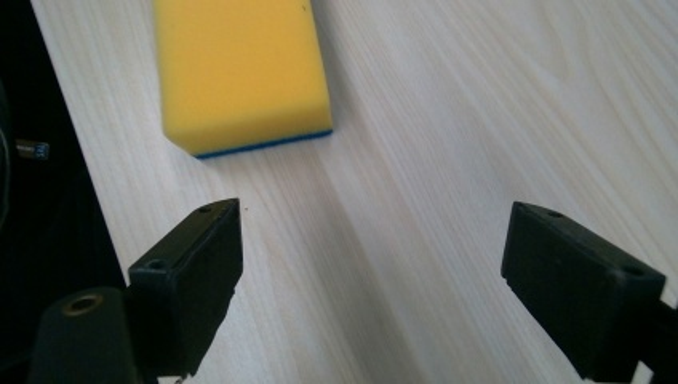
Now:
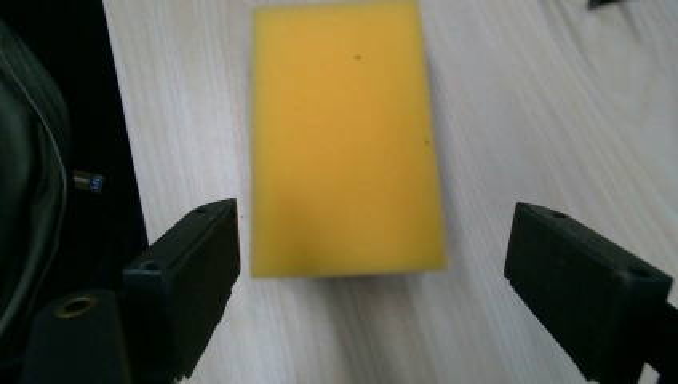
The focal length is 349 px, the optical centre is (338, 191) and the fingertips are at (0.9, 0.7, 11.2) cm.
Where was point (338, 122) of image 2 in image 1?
out of view
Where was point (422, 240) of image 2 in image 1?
[307, 79]
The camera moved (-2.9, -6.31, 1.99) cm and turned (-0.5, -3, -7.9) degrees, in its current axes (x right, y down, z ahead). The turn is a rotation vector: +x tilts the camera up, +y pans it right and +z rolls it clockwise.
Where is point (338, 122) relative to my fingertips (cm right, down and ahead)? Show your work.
In image 1: out of view, so can't triangulate
Estimated depth ≈ 13.2 cm
Right of the camera = (x - centre x) × depth / focal length = (338 - 338) × 13.2 / 349 = 0.0 cm
Down from the camera = (y - centre y) × depth / focal length = (122 - 191) × 13.2 / 349 = -2.6 cm
Offset = (right, down, depth) - fingertips = (0.0, -2.6, 13.2) - (0.9, 0.7, 11.2) = (-0.9, -3.3, 2.0) cm
Between the fingers? no
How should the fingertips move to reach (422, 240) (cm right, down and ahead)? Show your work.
In image 1: (307, 79)
Lens distortion: small
With the camera's turn undone = (307, 79) rotated by (0.5, 3, 7.9) degrees = (341, 74)
Parallax in y = 74 - 240 = -166 px
Pixels from centre = 74 - 191 = -117 px
Depth = (focal length × move down - pixels from centre × move ahead) / parallax = (349 × (-6.31) - (-117) × 1.99) / (-166) = (-2202.19 - (-232.83)) / (-166) = -1969.36 / (-166) = 11.9 cm
Right of the camera = (x - centre x) × depth / focal length = (422 - 338) × 11.9 / 349 = 2.9 cm
Down from the camera = (y - centre y) × depth / focal length = (240 - 191) × 11.9 / 349 = 1.7 cm
Offset = (right, down, depth) - fingertips = (2.9, 1.7, 11.9) - (0.9, 0.7, 11.2) = (2.0, 1.0, 0.7) cm
Between the fingers? maybe
